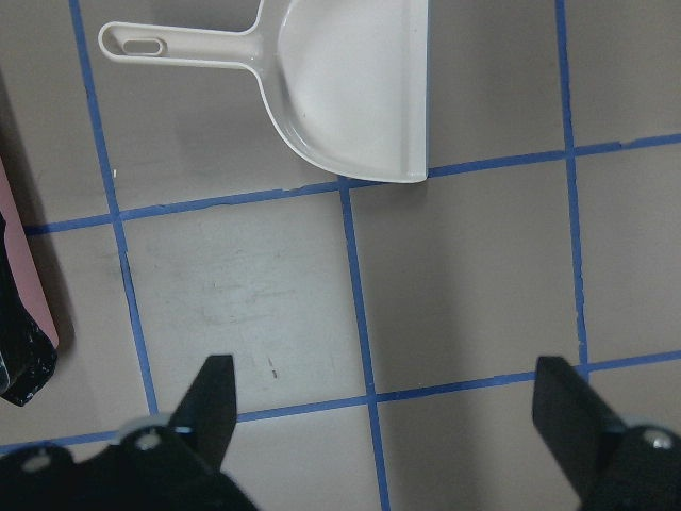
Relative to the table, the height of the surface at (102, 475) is 0.44 m.
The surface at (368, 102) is 0.03 m above the table.
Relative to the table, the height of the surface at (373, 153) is 0.02 m.
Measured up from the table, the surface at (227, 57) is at 0.07 m.
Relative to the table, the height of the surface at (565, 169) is 0.00 m.
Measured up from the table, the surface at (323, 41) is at 0.04 m.
